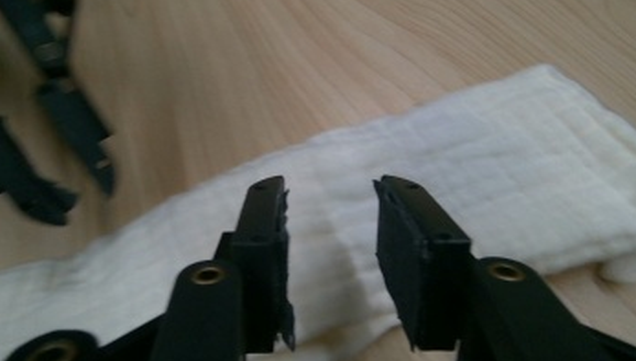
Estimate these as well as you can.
true distance the towel at [506, 173] to the surface at [268, 63]	12 cm
the surface at [550, 138] or the surface at [10, 145] nearer camera	The surface at [10, 145]
distance between the surface at [10, 145] and the surface at [558, 286]	18 cm
